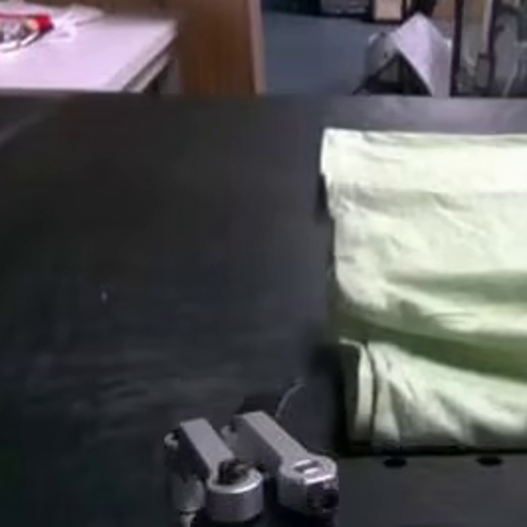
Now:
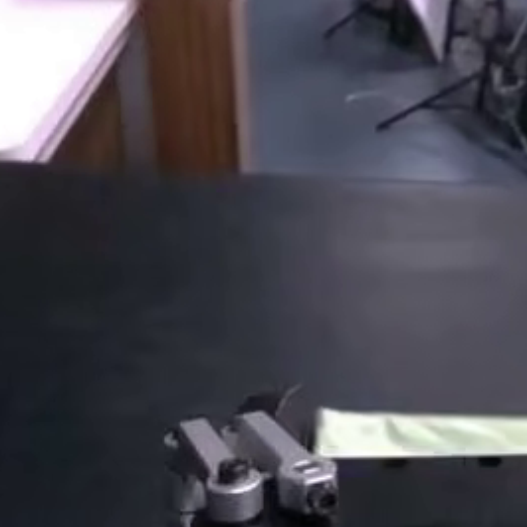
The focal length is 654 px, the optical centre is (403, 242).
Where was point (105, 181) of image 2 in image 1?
[163, 97]
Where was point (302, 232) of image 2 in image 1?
[303, 116]
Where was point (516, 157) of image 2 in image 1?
hidden
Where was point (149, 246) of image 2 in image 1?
[196, 121]
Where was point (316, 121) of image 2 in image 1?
hidden
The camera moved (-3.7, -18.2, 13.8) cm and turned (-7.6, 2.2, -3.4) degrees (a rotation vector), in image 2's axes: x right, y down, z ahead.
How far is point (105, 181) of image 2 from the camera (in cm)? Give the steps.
Same point in image 1: (163, 97)
Lens distortion: small
Without the rotation = (163, 97) rotated by (7.6, -2.2, 3.4) degrees = (136, -16)
Parallax in y = -16 - 181 = -197 px
Pixels from centre = -16 - 242 = -258 px
Depth = (focal length * move down - pixels from centre * move ahead) / parallax = (654 * (-18.2) - (-258) * 13.8) / (-197) = (-11902.8 - (-3560.4)) / (-197) = -8342.4 / (-197) = 42.3 cm
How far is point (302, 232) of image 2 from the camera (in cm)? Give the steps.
Same point in image 1: (303, 116)
Lens distortion: small
Without the rotation = (303, 116) rotated by (7.6, -2.2, 3.4) degrees = (284, 15)
Parallax in y = 15 - 232 = -217 px
Pixels from centre = 15 - 242 = -227 px
Depth = (focal length * move down - pixels from centre * move ahead) / parallax = (654 * (-18.2) - (-227) * 13.8) / (-217) = (-11902.8 - (-3132.6)) / (-217) = -8770.2 / (-217) = 40.4 cm
